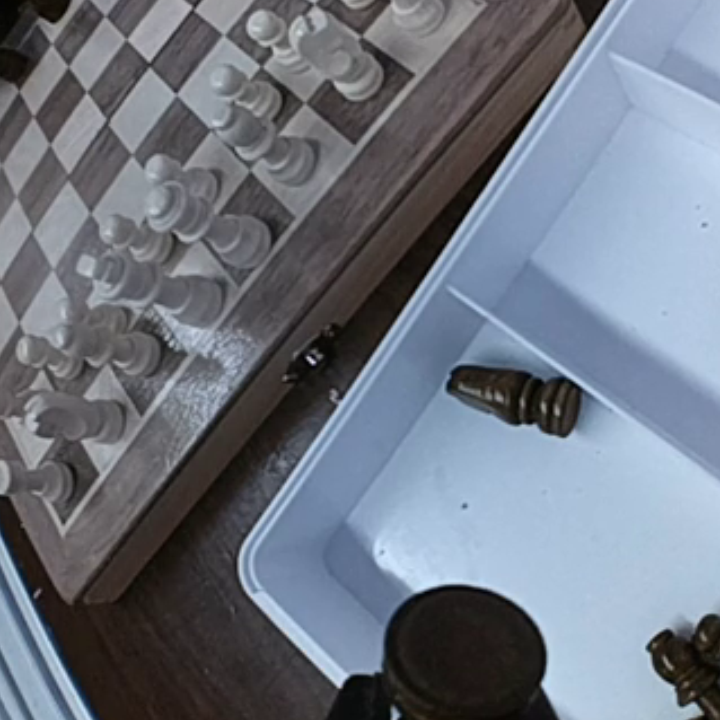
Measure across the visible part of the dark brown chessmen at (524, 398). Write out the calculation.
Actual span: about 3.9 cm
Endpoints: (448, 379), (579, 412)
Span in the image = sqrt((579 - 448)^2 + (412 - 379)^2) = 135 px
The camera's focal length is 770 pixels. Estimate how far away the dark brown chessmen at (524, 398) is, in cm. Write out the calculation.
Depth = focal length * actual span / span in the image = 770 * 3.9 / 135 = 22.2 cm
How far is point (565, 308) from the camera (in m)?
0.224
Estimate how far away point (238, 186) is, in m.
0.264
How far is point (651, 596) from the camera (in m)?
0.194
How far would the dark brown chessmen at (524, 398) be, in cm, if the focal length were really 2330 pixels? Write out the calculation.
Depth = focal length * actual span / span in the image = 2330 * 3.9 / 135 = 67.3 cm
